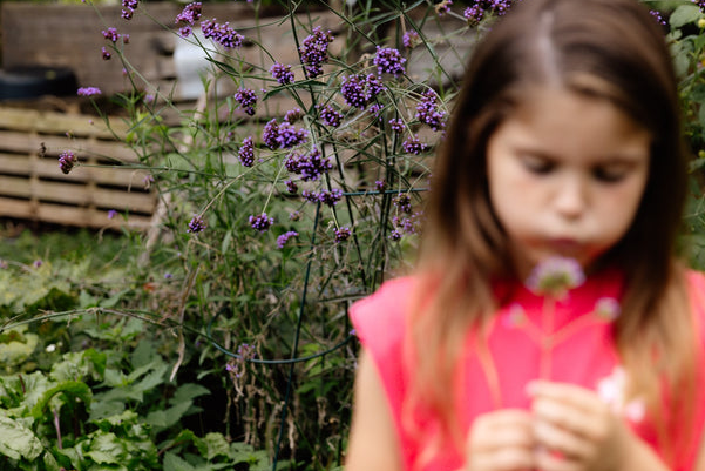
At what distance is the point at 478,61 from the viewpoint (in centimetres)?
105

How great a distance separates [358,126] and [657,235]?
1.33 metres

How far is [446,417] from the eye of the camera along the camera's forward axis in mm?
1039

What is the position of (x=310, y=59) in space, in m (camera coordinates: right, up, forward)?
(-0.09, 0.36, 1.94)

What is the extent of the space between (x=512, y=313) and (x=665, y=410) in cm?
20

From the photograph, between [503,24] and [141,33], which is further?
[141,33]

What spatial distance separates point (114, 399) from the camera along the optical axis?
2.39m

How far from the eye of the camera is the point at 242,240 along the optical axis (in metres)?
2.50

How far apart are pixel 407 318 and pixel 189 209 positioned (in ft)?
5.59

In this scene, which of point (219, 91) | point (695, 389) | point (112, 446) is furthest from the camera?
point (219, 91)

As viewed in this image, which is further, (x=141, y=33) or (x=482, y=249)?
(x=141, y=33)

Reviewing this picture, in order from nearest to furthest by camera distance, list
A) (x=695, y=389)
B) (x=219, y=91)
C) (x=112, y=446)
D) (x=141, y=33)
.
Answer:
(x=695, y=389) < (x=112, y=446) < (x=219, y=91) < (x=141, y=33)

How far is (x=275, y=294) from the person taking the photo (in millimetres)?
2497

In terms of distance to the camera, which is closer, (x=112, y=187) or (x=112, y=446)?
(x=112, y=446)

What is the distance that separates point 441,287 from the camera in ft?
3.51

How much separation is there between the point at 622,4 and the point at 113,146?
4911 mm

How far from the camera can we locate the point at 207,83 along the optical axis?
101 inches

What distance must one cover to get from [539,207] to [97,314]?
181cm

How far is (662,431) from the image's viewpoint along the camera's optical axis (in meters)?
1.02

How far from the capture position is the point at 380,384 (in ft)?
3.57

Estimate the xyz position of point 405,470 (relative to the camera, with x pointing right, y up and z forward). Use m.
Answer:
(0.06, -0.27, 1.10)

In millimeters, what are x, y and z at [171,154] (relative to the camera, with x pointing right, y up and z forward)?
(-506, 227, 2624)

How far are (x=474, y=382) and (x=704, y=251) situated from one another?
1522 mm
